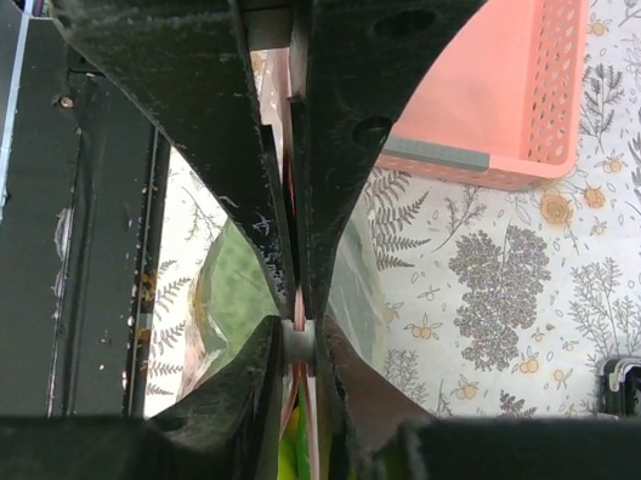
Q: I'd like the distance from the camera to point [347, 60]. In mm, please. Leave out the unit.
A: 77
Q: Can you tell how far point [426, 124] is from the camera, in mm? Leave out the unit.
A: 486
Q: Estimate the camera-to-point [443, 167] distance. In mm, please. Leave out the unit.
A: 441
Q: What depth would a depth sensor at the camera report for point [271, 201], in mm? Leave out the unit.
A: 114
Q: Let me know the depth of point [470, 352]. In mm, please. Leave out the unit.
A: 449
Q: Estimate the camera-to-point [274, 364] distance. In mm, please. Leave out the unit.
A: 100
